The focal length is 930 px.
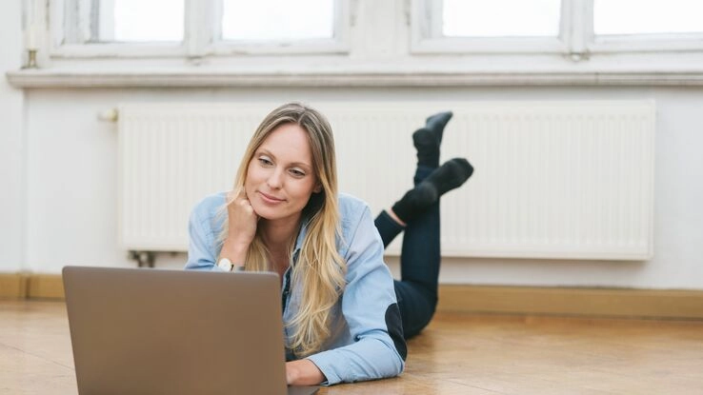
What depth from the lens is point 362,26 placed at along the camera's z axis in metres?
3.30

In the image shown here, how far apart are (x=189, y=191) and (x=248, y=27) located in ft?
2.17

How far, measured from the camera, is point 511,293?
3209mm

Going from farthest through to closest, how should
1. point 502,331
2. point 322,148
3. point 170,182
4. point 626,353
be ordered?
point 170,182 > point 502,331 > point 626,353 > point 322,148

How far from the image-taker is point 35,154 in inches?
139

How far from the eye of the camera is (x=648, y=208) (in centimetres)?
308

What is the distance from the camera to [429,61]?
328 centimetres

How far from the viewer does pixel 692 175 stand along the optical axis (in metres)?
3.13

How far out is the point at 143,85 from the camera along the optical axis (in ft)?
11.2

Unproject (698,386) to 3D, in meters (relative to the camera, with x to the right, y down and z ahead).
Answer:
(0.72, 0.39, 1.93)

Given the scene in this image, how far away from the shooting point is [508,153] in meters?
3.17

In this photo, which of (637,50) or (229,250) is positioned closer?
(229,250)

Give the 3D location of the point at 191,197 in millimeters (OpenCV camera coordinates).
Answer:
(-575, 0, 3342)

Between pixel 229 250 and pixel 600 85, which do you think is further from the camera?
pixel 600 85

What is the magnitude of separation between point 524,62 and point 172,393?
2.15 metres

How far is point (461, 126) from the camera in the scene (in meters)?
3.18

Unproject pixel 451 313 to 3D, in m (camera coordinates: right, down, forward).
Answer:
(0.35, 0.41, 3.23)

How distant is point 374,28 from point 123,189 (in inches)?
42.6

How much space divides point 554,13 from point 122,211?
1.71 metres

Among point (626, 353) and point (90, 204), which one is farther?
point (90, 204)

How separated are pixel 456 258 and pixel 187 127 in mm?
1073

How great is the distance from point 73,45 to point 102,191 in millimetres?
579

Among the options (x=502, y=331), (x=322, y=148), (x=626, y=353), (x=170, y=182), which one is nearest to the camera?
(x=322, y=148)
